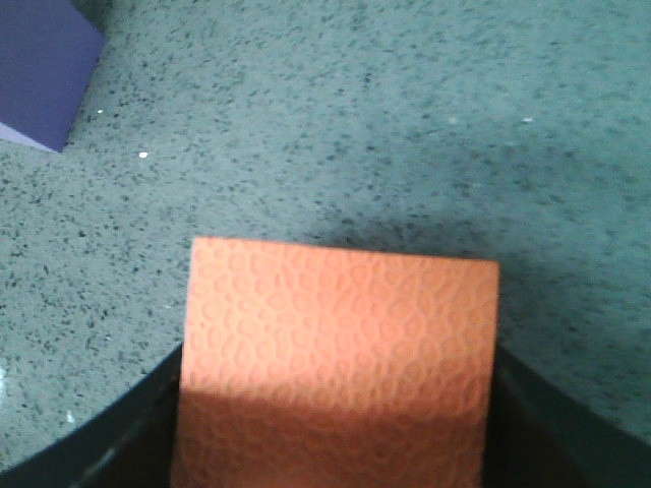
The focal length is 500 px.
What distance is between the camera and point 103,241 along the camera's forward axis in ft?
0.70

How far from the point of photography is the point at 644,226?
177 mm

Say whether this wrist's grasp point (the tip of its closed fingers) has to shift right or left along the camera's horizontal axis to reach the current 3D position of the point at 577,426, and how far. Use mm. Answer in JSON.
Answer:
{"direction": "right", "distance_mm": 32}

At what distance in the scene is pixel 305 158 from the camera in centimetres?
20.6

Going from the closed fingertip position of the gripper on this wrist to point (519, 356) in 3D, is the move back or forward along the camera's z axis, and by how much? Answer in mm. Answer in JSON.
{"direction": "forward", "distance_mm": 58}

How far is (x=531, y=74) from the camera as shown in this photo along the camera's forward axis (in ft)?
0.64

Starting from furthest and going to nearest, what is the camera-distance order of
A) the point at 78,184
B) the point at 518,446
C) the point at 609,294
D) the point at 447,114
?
1. the point at 78,184
2. the point at 447,114
3. the point at 609,294
4. the point at 518,446

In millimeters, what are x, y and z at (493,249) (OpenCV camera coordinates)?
(63, 6, 184)

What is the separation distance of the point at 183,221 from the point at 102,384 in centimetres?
7.2

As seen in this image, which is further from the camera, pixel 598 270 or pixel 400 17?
pixel 400 17

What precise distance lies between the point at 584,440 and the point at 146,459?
0.193 feet

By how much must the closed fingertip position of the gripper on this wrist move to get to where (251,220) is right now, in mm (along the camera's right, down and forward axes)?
(-32, -37, 88)

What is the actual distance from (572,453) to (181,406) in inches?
2.34

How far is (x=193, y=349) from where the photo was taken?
87 mm

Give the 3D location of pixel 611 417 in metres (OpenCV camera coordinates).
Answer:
(0.095, 0.061, 0.166)

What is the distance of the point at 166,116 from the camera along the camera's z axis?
0.22m

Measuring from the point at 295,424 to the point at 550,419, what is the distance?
0.127 ft

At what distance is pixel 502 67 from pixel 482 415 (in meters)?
0.16

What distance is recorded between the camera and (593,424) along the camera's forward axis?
0.07 m

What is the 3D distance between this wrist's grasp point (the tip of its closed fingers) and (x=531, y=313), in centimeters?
9.3

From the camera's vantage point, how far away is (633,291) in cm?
17.2

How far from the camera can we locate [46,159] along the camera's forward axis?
8.90 inches

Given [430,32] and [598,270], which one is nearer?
[598,270]

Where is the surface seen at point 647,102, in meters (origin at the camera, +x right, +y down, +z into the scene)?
(0.120, -0.048, 0.186)

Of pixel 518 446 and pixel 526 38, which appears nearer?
pixel 518 446

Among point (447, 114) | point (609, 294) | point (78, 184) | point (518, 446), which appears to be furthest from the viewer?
point (78, 184)

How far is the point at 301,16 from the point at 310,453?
0.19 m
